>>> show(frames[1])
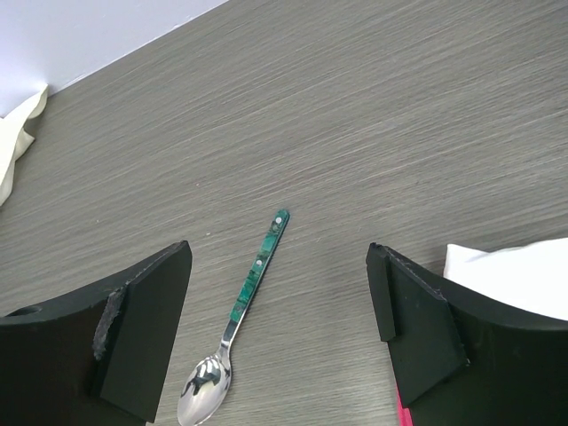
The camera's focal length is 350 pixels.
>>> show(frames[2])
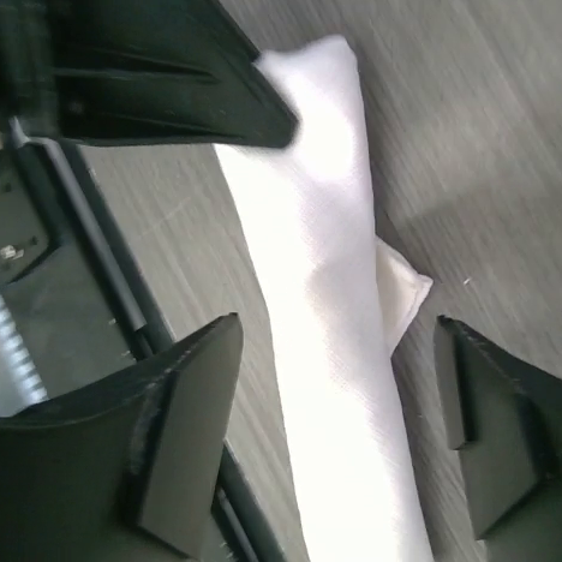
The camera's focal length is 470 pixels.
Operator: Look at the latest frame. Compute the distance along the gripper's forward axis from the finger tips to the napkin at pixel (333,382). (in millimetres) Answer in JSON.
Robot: {"estimate_mm": 11}
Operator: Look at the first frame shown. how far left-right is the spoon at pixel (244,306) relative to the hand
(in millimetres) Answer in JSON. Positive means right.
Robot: {"right_mm": -36}
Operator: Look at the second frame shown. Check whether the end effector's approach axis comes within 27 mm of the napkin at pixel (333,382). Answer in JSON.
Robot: {"estimate": false}
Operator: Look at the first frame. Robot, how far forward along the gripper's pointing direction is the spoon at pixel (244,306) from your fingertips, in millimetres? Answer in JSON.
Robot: {"estimate_mm": 58}
